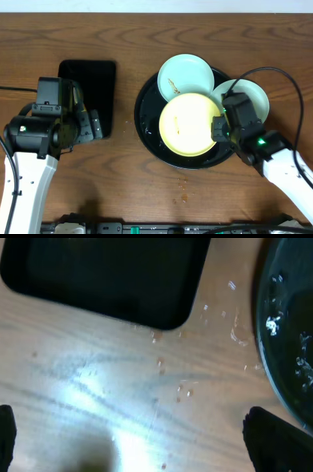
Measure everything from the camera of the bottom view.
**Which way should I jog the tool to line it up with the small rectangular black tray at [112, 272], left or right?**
left

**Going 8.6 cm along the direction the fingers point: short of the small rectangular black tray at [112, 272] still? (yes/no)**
yes

